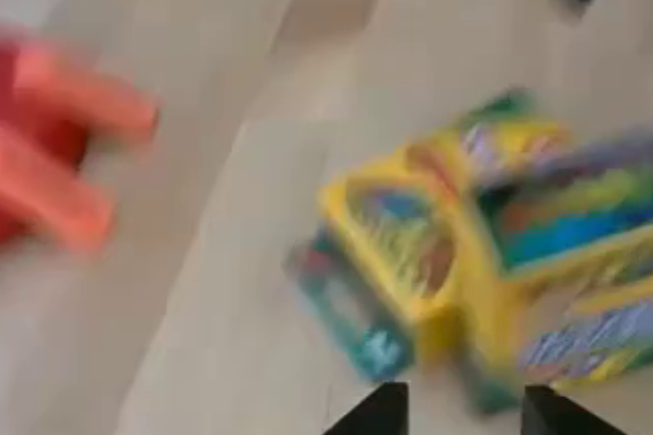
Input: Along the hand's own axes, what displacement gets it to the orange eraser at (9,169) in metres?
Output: left by 0.168m / up by 0.014m / forward by 0.166m
